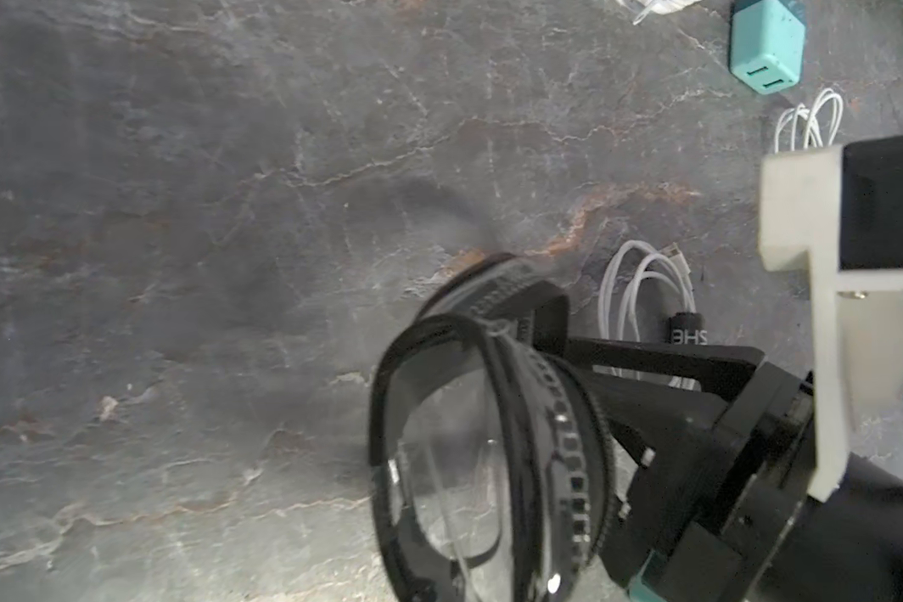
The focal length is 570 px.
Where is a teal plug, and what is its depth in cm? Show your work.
Pixel: (771, 16)
Endpoints: (731, 34), (804, 38)
Size in the image = sqrt((804 - 731)^2 + (38 - 34)^2) = 73 px
Actual size ≈ 4.3 cm
Depth = focal length * actual size / size in the image = 570 * 4.3 / 73 = 33.6 cm
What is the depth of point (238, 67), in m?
0.18
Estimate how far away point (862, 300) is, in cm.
15.0
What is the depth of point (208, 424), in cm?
17.6
